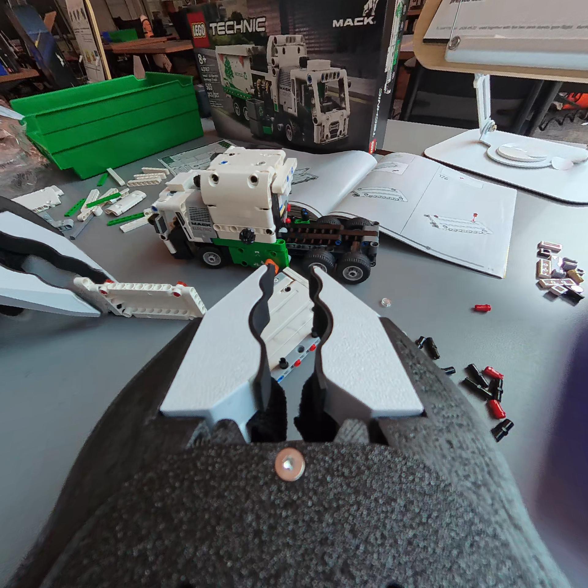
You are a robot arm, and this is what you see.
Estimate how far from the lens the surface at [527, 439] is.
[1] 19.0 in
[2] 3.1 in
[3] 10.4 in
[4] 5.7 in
[4] 5.7 in
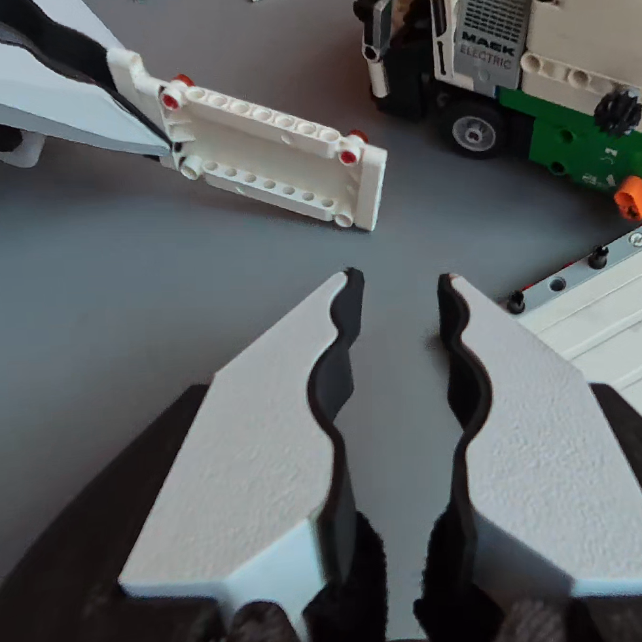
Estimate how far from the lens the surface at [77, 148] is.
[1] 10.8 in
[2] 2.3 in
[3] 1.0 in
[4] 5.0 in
[1] 10.8 in
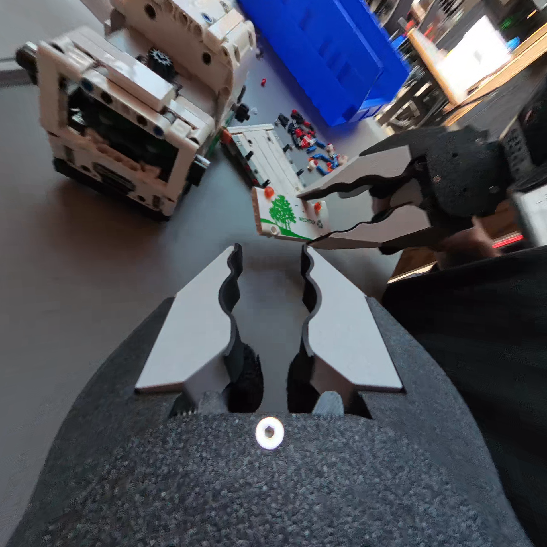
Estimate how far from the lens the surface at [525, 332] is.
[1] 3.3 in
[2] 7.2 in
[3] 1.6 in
[2] 7.2 in
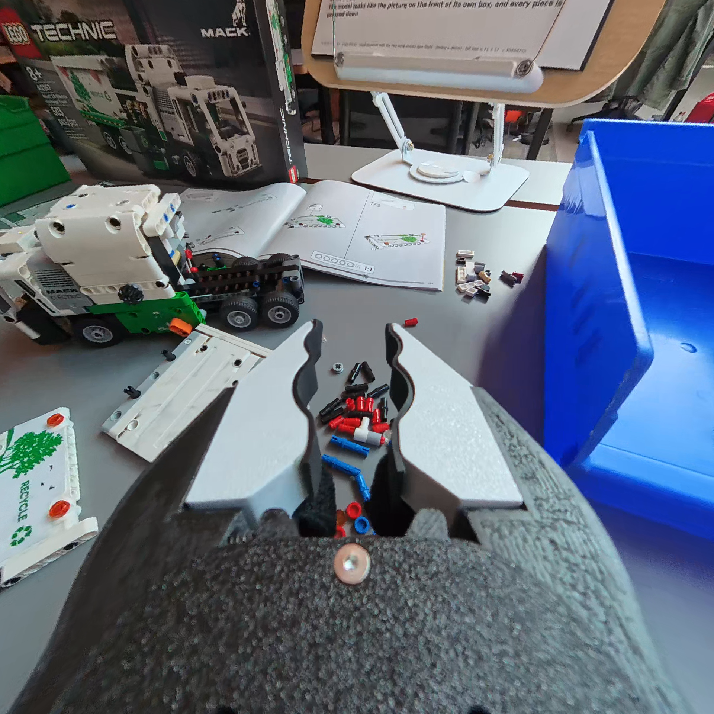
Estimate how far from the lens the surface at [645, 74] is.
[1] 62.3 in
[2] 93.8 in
[2] 93.8 in
